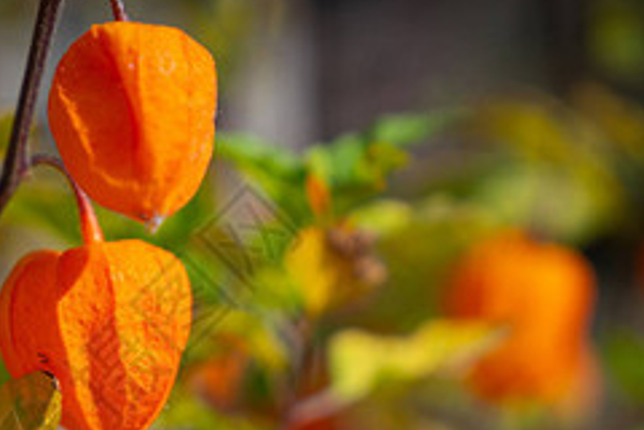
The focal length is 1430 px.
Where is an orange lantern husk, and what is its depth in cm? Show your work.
Pixel: (135, 116)
Edges: (124, 22), (151, 224)
Span in pixels = sqrt((151 - 124)^2 + (224 - 22)^2) = 204 px
Physical span ≈ 4.6 cm
Distance from the camera = focal length * physical span / span in pixels = 1430 * 4.6 / 204 = 32.2 cm
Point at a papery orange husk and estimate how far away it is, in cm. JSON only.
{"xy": [100, 334], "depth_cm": 33.4}
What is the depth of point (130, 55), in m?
0.325
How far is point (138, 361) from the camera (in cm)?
33.6
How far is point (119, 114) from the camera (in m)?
0.324
